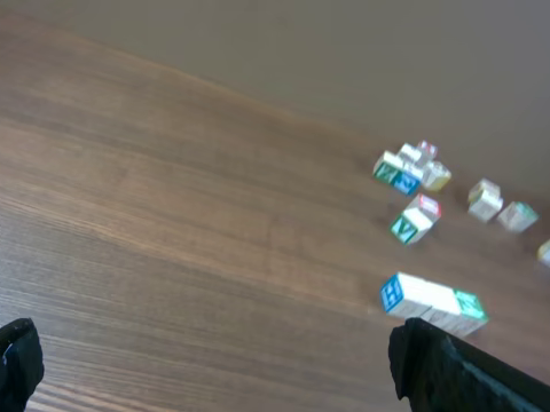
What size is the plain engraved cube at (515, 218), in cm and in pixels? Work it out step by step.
Actual size ≈ 4.6 cm
Endpoints: (506, 228), (529, 206)
Size in pixels = √((529 - 506)² + (228 - 206)²) = 32 px
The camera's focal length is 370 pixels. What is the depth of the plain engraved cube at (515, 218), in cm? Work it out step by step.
Depth = focal length · actual size / size in pixels = 370 · 4.6 / 32 = 53.2 cm
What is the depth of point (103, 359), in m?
0.251
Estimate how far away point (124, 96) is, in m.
0.500
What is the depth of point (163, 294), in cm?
30.1
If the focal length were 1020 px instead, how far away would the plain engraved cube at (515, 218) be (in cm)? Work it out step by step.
Depth = focal length · actual size / size in pixels = 1020 · 4.6 / 32 = 146.6 cm
